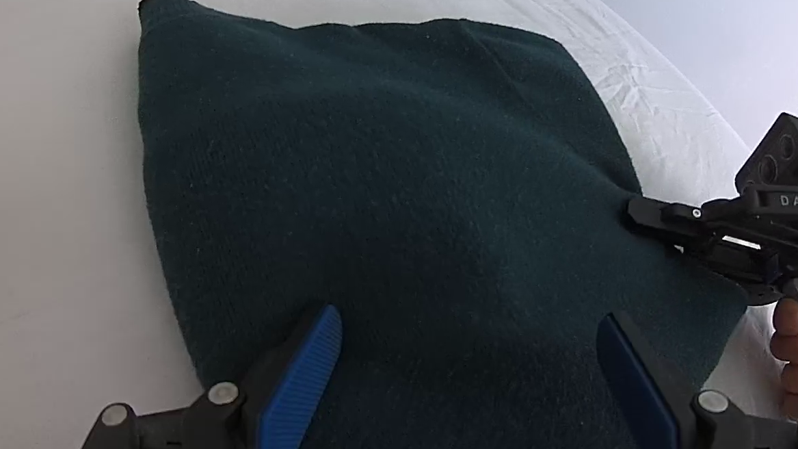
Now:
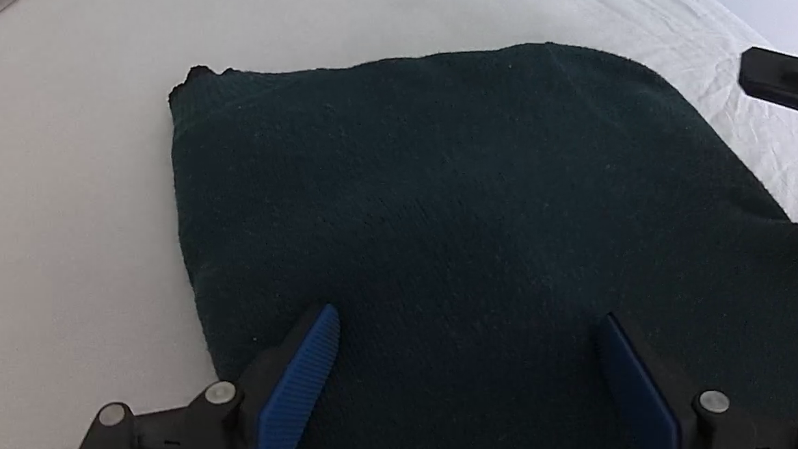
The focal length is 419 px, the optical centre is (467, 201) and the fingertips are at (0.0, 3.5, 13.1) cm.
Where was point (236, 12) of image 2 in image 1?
out of view
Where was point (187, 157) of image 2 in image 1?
[155, 48]
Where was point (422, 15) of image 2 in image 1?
out of view
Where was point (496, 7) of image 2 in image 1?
out of view
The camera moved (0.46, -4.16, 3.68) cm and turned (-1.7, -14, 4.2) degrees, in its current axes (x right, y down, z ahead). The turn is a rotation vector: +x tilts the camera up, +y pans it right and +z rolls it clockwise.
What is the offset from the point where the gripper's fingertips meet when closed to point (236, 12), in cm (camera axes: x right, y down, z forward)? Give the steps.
In image 1: out of view, so can't triangulate
Depth: about 24.7 cm
Right of the camera: about -16.6 cm
Down from the camera: about -13.6 cm
Offset = (right, down, depth) - fingertips = (-16.6, -13.6, 24.7) - (0.0, 3.5, 13.1) = (-16.6, -17.1, 11.6) cm
Between the fingers? no
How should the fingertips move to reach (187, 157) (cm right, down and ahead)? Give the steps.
In image 1: (155, 48)
Lens distortion: too large to triangulate
Depth: about 13.9 cm
Right of the camera: about -11.1 cm
Down from the camera: about -1.8 cm
Offset = (right, down, depth) - fingertips = (-11.1, -1.8, 13.9) - (0.0, 3.5, 13.1) = (-11.1, -5.3, 0.8) cm
Between the fingers? no
